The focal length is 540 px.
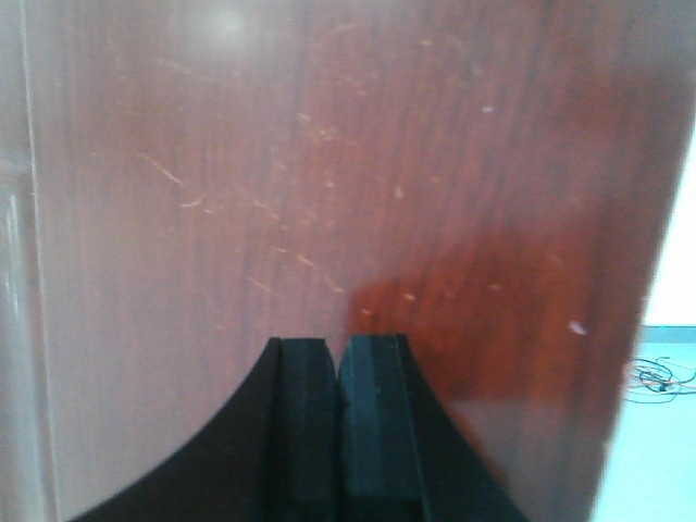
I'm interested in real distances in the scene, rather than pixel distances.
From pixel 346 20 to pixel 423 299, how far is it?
60 mm

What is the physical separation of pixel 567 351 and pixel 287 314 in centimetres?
6.4

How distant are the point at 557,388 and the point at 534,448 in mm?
14

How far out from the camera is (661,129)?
0.299 feet

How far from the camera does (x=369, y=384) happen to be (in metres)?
0.093

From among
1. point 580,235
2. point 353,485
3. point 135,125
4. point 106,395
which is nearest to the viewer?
point 353,485

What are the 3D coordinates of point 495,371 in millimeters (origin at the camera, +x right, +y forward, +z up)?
(33, 112, -28)

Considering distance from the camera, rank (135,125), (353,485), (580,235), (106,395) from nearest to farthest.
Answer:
(353,485)
(580,235)
(135,125)
(106,395)

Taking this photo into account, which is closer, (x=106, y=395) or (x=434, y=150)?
(x=434, y=150)

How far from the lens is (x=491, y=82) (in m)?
0.101

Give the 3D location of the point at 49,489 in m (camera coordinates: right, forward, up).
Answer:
(-0.107, 0.202, -0.094)

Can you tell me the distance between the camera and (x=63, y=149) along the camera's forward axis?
0.157 meters

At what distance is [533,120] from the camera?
0.099 metres

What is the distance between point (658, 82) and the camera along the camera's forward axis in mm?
90

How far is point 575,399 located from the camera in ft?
0.347

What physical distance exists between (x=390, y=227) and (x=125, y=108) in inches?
3.10

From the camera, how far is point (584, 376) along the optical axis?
10.4 cm

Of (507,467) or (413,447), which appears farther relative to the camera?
(507,467)

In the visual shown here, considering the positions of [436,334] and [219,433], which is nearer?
[219,433]

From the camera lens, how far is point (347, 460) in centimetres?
7.8

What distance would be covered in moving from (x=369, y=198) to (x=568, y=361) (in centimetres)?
5.1

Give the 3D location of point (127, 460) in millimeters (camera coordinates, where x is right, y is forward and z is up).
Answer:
(-66, 173, -71)
